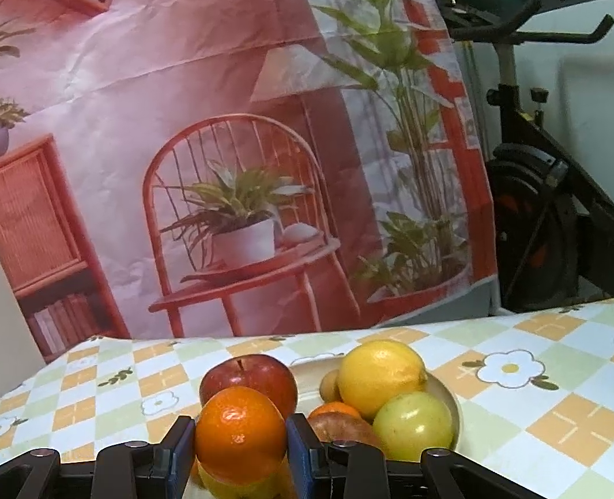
depth of the point at (528, 12)
Use a full sentence.

The camera sees the point at (528, 12) at a depth of 734 mm.

Which of the point at (571, 209) and the point at (479, 139) is at the greater distance from the camera? Use a full sentence.

Ranking the point at (571, 209) and the point at (479, 139) by depth, the farther comes out as the point at (479, 139).

From the camera, how far is the point at (425, 207)? Use a full sentence.

Looking through the camera, the point at (425, 207) is about 1120 mm away.

distance camera the point at (218, 182)
Use a full sentence.

In this image, the depth of the point at (218, 182) is roughly 922 mm.

Who's closer to the camera, the point at (102, 485) or the point at (132, 239)? Use a full sentence.

For the point at (102, 485) versus the point at (132, 239), closer to the camera is the point at (102, 485).

